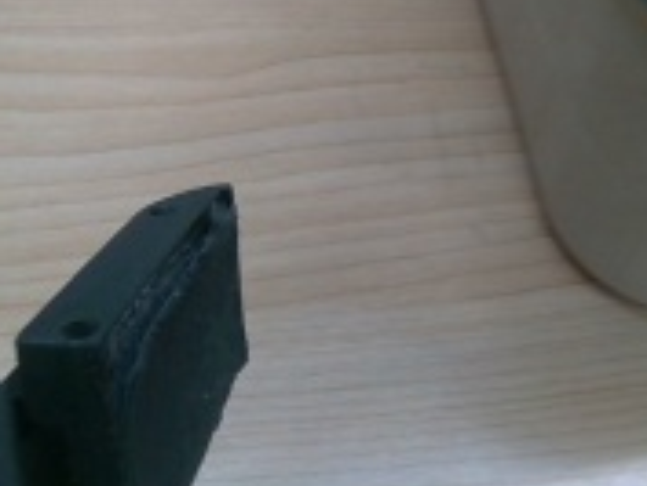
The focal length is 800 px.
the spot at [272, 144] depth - 19.1 centimetres
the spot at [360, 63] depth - 20.8 centimetres
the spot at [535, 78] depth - 17.3 centimetres
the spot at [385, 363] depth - 16.0 centimetres
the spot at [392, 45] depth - 21.2 centimetres
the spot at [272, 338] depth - 16.4 centimetres
